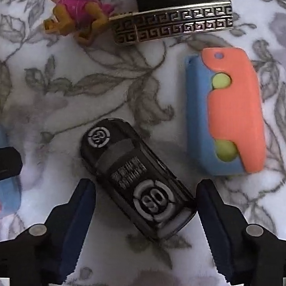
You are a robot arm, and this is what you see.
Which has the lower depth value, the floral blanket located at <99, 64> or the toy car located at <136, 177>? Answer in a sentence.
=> Of the two, the floral blanket located at <99, 64> and the toy car located at <136, 177>, the one nearest the camera is the toy car.
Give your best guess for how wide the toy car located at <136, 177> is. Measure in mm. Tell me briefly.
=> The toy car located at <136, 177> measures 31 mm across.
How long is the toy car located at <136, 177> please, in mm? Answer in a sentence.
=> The maximum extent of the toy car located at <136, 177> is roughly 70 mm.
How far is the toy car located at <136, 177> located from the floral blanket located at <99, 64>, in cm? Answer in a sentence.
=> Measured point to point, the toy car located at <136, 177> and the floral blanket located at <99, 64> are 8.4 cm apart.
